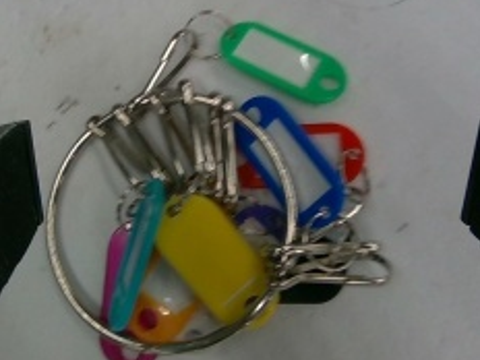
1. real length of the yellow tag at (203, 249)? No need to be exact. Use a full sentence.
Measured end to end, the yellow tag at (203, 249) is approximately 4 centimetres.
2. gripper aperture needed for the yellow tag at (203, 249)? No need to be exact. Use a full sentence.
For the yellow tag at (203, 249), the width is 2 centimetres.
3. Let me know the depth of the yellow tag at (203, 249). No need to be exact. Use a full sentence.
The yellow tag at (203, 249) sits 14 centimetres from the camera.
